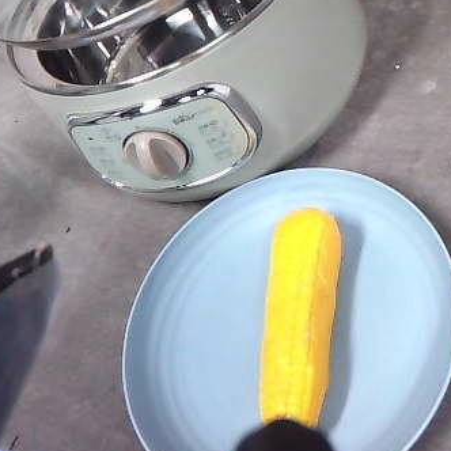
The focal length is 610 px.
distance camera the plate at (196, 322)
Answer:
38.9 cm.
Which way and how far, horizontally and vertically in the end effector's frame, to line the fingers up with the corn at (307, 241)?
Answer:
Right: 2.0 cm and down: 11.0 cm.
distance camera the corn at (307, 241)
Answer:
35.7 cm.
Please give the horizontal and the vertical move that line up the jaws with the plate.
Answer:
Left: 4.9 cm and down: 17.5 cm.
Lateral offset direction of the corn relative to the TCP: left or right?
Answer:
Right.
